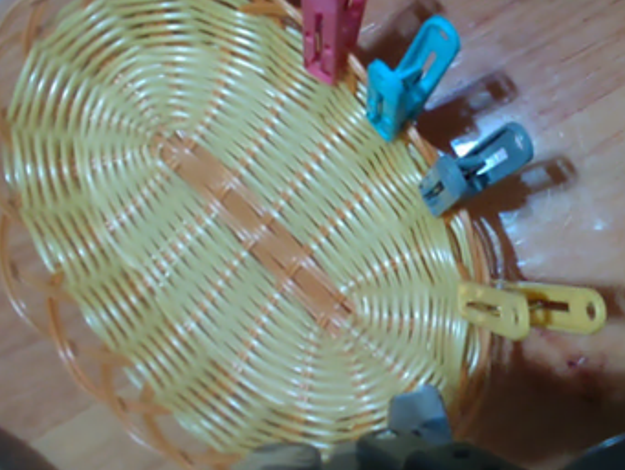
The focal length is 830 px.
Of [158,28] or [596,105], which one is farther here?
[158,28]

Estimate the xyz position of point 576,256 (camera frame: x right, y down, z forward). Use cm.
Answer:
(9.4, 0.8, 28.7)

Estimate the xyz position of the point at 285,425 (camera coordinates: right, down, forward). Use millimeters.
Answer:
(-10, 69, 305)

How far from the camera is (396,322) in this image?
0.30 meters

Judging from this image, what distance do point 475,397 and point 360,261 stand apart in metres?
0.06

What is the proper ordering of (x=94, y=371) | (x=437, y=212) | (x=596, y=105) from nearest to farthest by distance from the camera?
(x=437, y=212) → (x=596, y=105) → (x=94, y=371)

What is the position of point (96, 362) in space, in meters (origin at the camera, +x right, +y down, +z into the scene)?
(-0.076, 0.045, 0.308)

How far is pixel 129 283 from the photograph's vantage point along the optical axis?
1.061ft

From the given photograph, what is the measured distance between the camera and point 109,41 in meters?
0.32

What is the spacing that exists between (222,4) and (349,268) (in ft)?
0.34

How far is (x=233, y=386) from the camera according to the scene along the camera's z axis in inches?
12.37

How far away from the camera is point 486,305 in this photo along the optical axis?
0.24m

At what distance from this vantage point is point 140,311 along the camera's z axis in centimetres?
32.1

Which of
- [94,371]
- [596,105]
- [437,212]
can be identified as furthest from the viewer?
[94,371]

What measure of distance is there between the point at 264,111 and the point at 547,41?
10.6 centimetres

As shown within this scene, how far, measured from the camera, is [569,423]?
28.9 centimetres

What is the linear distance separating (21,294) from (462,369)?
159 millimetres

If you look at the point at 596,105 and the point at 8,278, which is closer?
the point at 596,105

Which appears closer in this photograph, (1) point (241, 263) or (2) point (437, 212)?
(2) point (437, 212)

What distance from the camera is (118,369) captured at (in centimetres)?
31.0

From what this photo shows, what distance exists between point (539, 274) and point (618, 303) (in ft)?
0.10

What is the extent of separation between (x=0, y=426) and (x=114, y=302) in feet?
0.28

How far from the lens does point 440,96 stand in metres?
0.30
